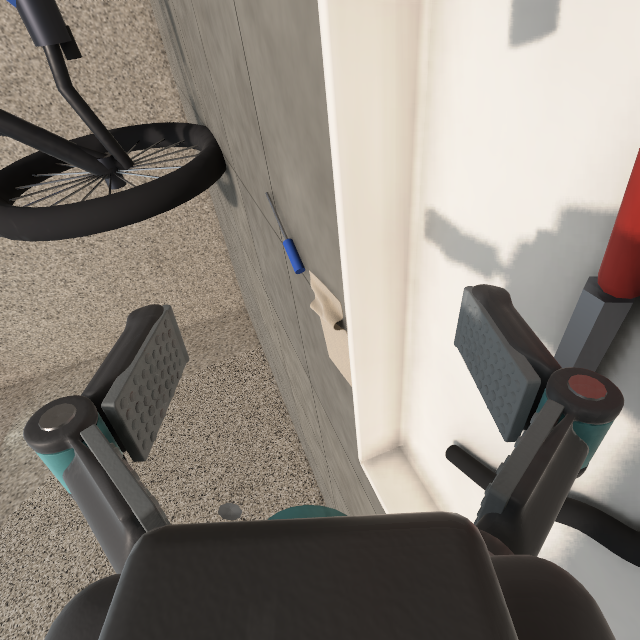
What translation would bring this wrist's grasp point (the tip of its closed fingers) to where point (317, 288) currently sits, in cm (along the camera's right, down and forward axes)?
(-0.4, -5.9, 58.8)

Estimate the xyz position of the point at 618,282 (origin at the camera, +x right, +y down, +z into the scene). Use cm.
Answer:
(11.2, -1.4, 14.6)

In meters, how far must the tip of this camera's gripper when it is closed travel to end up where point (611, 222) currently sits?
0.130

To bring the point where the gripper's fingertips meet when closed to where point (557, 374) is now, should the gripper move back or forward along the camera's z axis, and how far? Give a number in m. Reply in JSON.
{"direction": "back", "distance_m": 0.044}

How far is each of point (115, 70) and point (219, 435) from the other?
8.588 feet

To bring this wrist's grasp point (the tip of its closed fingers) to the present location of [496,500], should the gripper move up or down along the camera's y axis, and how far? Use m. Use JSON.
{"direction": "down", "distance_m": 0.032}

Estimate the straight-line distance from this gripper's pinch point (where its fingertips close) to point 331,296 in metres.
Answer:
0.523

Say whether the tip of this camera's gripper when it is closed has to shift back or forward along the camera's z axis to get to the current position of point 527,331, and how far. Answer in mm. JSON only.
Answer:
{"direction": "back", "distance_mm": 29}

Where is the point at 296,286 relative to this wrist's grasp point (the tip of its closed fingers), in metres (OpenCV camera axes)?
(-0.056, -0.081, 0.800)

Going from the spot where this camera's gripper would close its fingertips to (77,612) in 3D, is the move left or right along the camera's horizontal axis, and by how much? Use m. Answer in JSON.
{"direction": "left", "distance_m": 0.030}

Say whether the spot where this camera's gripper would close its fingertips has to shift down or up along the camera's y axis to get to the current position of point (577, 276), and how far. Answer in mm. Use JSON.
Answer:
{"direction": "up", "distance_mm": 22}

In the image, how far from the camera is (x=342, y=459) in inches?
45.98

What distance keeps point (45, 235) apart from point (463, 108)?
135.4 centimetres

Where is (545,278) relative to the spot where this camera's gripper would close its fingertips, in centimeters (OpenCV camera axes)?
(11.8, -2.3, 6.6)

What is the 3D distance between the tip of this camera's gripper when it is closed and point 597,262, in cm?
13.1

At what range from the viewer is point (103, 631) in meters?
0.029

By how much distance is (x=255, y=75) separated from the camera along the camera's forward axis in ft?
2.132

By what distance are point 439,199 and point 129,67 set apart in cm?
310.7

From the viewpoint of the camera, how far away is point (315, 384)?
117.9 cm

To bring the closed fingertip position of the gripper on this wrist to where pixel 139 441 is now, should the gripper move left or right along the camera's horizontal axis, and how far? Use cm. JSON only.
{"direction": "left", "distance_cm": 4.8}
